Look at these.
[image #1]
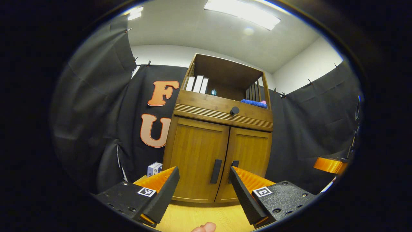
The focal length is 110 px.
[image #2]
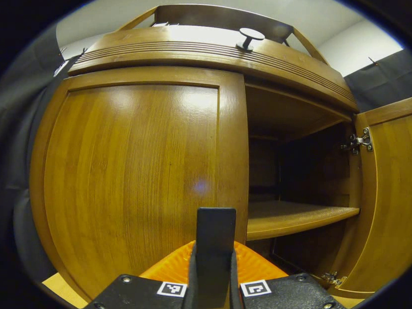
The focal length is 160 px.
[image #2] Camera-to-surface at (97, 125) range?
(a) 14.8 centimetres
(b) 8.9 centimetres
(a)
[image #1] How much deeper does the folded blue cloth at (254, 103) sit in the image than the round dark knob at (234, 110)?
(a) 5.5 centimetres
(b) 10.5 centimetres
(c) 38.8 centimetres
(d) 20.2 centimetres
(b)
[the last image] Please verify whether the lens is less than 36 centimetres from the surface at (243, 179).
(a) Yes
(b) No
(a)
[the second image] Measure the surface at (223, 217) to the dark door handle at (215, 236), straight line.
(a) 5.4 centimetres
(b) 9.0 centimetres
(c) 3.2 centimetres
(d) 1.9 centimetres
(d)
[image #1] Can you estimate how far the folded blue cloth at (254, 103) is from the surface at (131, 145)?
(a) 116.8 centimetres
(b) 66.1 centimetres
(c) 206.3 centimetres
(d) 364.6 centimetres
(a)
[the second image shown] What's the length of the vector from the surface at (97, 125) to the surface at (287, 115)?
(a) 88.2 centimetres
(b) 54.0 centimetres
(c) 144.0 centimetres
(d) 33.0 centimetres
(d)
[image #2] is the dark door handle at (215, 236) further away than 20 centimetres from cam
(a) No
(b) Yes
(a)
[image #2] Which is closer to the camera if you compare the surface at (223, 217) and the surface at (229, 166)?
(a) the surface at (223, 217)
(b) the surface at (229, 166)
(a)
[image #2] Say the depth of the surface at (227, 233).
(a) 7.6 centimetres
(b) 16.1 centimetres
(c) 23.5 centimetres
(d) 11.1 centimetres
(d)
